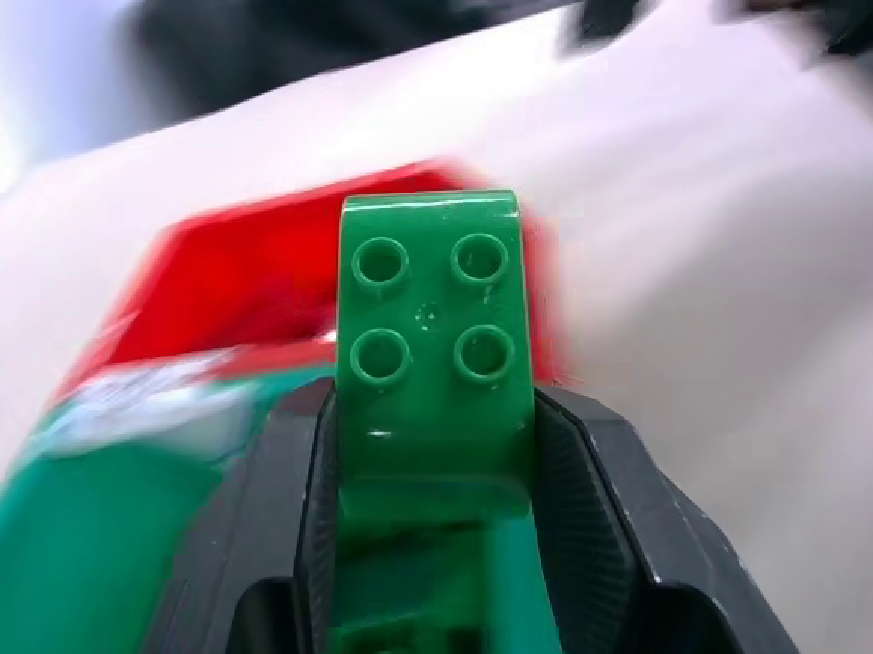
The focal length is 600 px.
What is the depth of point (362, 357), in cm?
9.1
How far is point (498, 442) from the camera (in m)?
0.087
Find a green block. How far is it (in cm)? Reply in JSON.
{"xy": [436, 398], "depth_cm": 8.8}
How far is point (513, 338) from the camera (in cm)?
8.9
